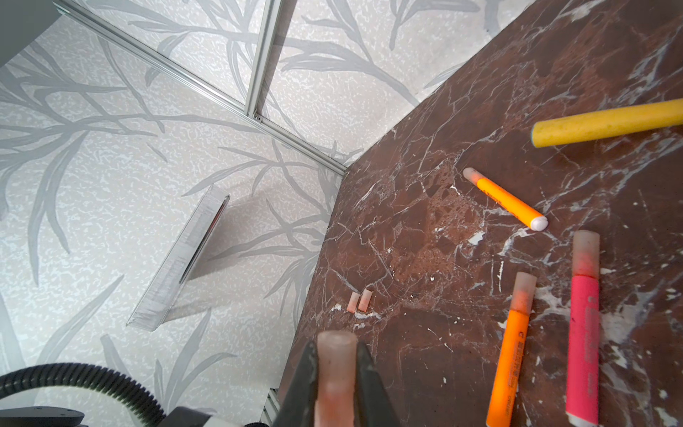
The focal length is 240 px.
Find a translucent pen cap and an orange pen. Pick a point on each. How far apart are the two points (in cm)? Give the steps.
Translucent pen cap: at (525, 280), depth: about 22.5 cm
Orange pen: at (515, 206), depth: about 25.9 cm
Difference in the image plane: about 6.8 cm
Depth difference = 25.9 - 22.5 = 3.4 cm
Distance = sqrt(difference in the image plane^2 + depth difference^2) = sqrt(6.8^2 + 3.4^2) = 7.6 cm
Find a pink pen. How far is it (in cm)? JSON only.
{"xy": [584, 317], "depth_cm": 17.9}
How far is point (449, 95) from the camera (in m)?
0.487
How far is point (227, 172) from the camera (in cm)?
79.0
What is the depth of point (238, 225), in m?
0.768
